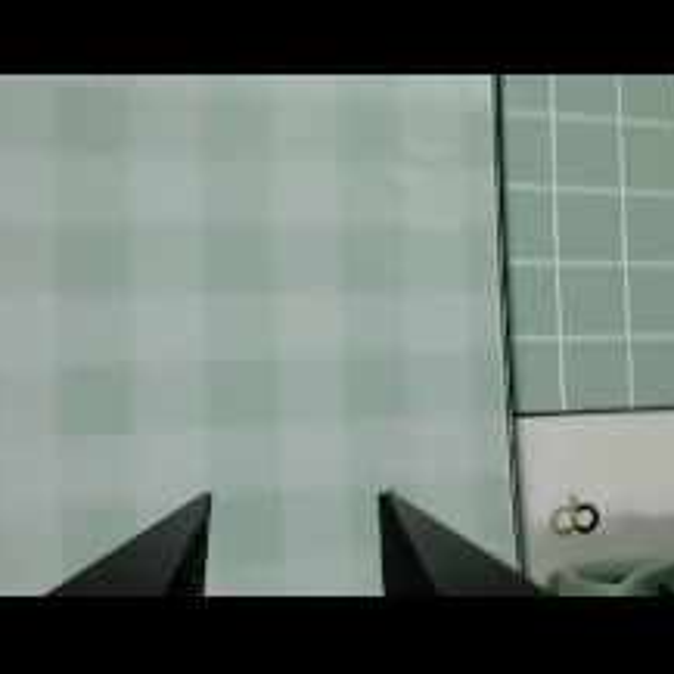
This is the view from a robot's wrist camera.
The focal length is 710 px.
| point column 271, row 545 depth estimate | 401 millimetres. |
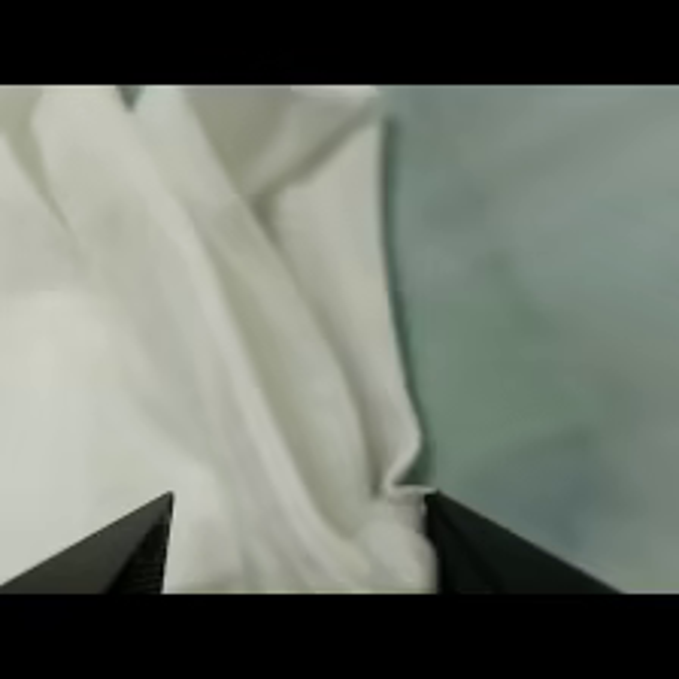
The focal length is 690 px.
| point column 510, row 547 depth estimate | 151 millimetres. |
